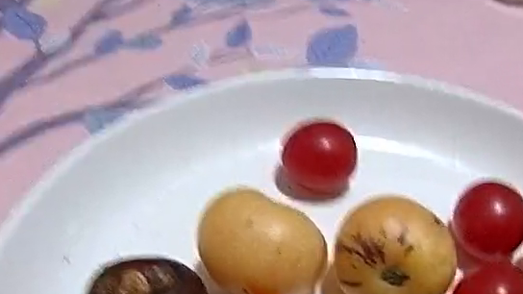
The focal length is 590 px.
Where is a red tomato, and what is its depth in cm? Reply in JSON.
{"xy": [322, 149], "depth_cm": 23.1}
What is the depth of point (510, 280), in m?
0.18
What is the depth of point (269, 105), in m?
0.25
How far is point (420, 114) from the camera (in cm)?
25.8
